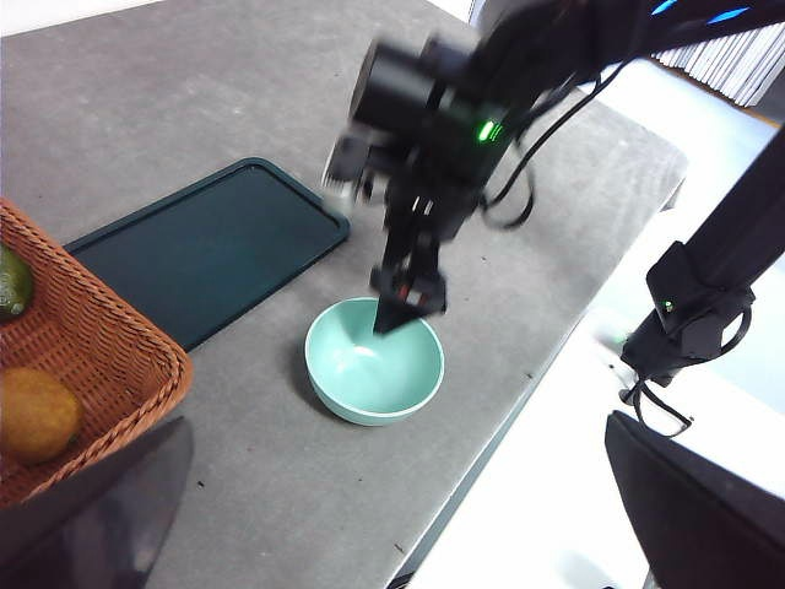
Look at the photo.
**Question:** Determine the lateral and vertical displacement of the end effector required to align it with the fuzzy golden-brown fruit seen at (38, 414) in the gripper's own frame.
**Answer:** Go 246 mm left and 137 mm down.

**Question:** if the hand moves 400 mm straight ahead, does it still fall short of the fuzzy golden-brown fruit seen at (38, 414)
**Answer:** Nope.

